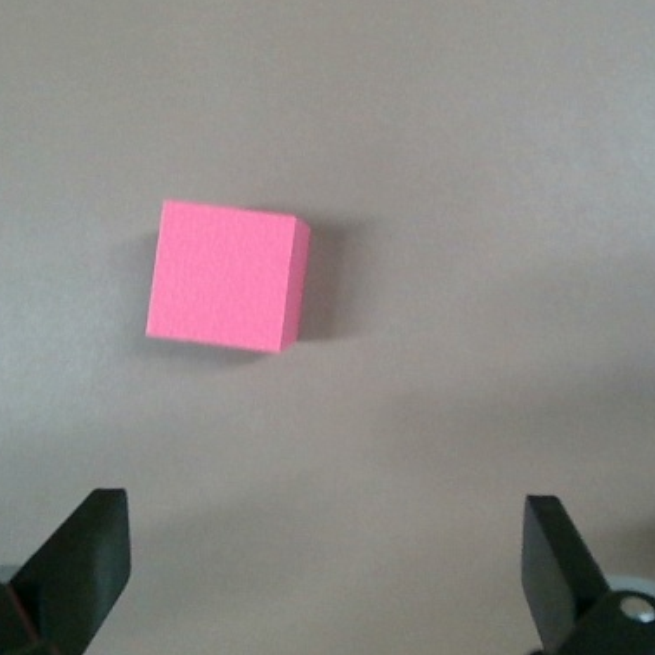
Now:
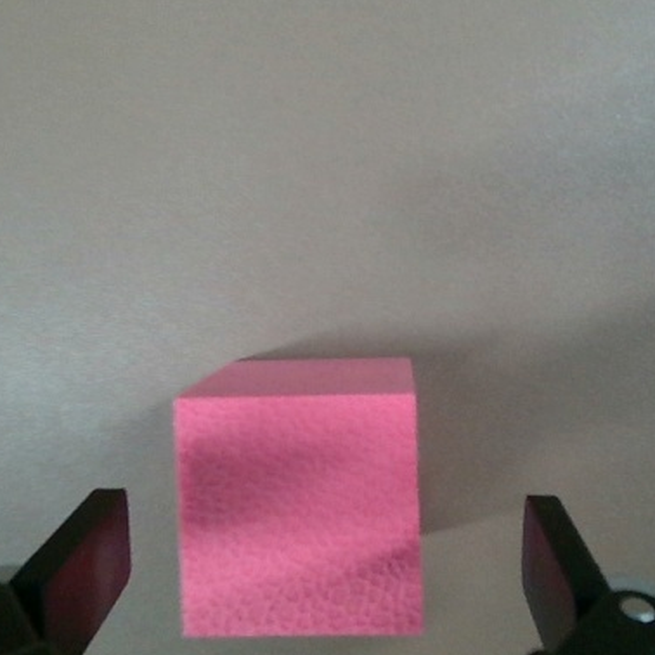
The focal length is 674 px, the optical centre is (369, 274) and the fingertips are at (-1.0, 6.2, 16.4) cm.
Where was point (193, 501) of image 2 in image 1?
[164, 258]
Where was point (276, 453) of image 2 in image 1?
[215, 240]
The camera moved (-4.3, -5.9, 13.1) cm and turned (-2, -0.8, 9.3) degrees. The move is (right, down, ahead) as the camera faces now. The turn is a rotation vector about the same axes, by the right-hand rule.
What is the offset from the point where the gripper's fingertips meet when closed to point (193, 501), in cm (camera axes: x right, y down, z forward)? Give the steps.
Same point in image 1: (164, 258)
Lens distortion: small
With the camera's turn undone = (164, 258) rotated by (2, 0.8, -9.3) degrees = (172, 267)
Parallax in y = 267 - 501 = -234 px
Pixels from centre = 267 - 274 = -7 px
Depth = (focal length × move down - pixels from centre × move ahead) / parallax = (674 × (-5.9) - (-7) × 13.1) / (-234) = (-3976.6 - (-91.7)) / (-234) = -3884.9 / (-234) = 16.6 cm
Right of the camera = (x - centre x) × depth / focal length = (193 - 369) × 16.6 / 674 = -4.3 cm
Down from the camera = (y - centre y) × depth / focal length = (501 - 274) × 16.6 / 674 = 5.6 cm
Offset = (right, down, depth) - fingertips = (-4.3, 5.6, 16.6) - (-1.0, 6.2, 16.4) = (-3.3, -0.6, 0.2) cm
Between the fingers? maybe
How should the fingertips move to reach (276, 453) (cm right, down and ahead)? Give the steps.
Same point in image 1: (215, 240)
Lens distortion: small
With the camera's turn undone = (215, 240) rotated by (2, 0.8, -9.3) degrees = (219, 241)
Parallax in y = 241 - 453 = -212 px
Pixels from centre = 241 - 274 = -33 px
Depth = (focal length × move down - pixels from centre × move ahead) / parallax = (674 × (-5.9) - (-33) × 13.1) / (-212) = (-3976.6 - (-432.3)) / (-212) = -3544.3 / (-212) = 16.7 cm
Right of the camera = (x - centre x) × depth / focal length = (276 - 369) × 16.7 / 674 = -2.3 cm
Down from the camera = (y - centre y) × depth / focal length = (453 - 274) × 16.7 / 674 = 4.4 cm
Offset = (right, down, depth) - fingertips = (-2.3, 4.4, 16.7) - (-1.0, 6.2, 16.4) = (-1.3, -1.8, 0.3) cm
Between the fingers? maybe
